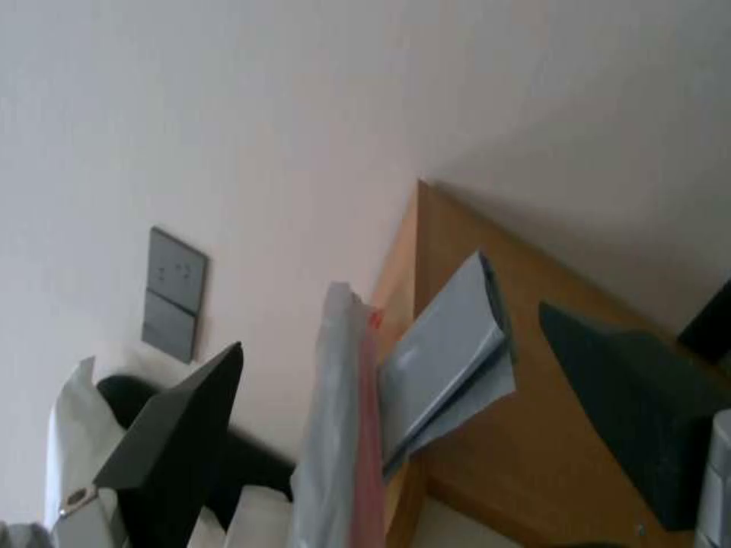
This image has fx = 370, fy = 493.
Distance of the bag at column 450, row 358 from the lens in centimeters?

17.6cm

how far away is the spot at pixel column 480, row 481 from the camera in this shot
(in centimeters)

19.5cm

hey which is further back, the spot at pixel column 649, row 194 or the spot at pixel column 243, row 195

The spot at pixel column 243, row 195

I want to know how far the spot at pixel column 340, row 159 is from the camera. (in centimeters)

45.5cm

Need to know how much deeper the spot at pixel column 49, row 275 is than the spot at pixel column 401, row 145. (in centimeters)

16.4cm

